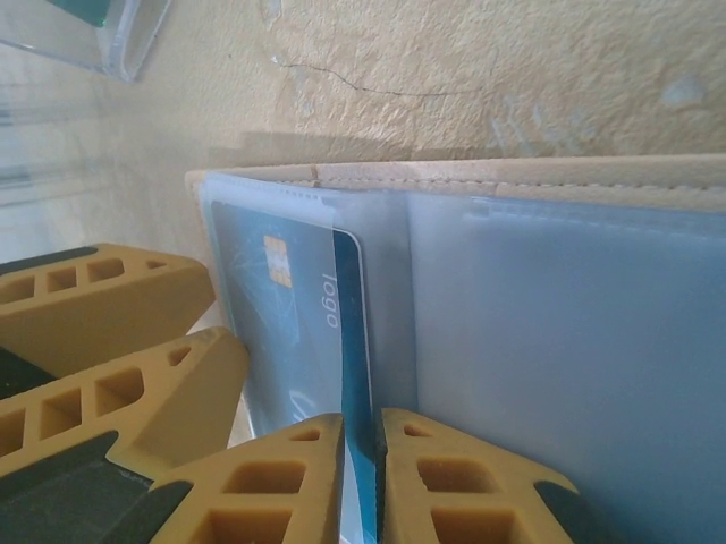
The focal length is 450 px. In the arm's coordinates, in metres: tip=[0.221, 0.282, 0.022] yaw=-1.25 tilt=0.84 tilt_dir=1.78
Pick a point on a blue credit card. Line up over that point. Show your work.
Blue credit card: at (293, 291)
Going straight down, the gripper lands at: (363, 430)
Gap right in the picture ≈ -0.021 m
Gap up in the picture ≈ 0.026 m
Picture right, in the arm's axes = (cos(yaw), sin(yaw)) = (cos(-1.25), sin(-1.25)) = (0.315, -0.949)
Picture up, in the arm's axes = (-sin(yaw), cos(yaw)) = (0.949, 0.315)
Move = gap right · picture right + gap up · picture up = -0.021 · (0.315, -0.949) + 0.026 · (0.949, 0.315) = (0.018, 0.028) m
Goal = tip + move = (0.221, 0.282) + (0.018, 0.028) = (0.239, 0.310) m
Length of the move = √(0.018² + 0.028²) = 0.033 m
Lined up already (within 0.02 m)? 0.033 ≥ 0.02, so no
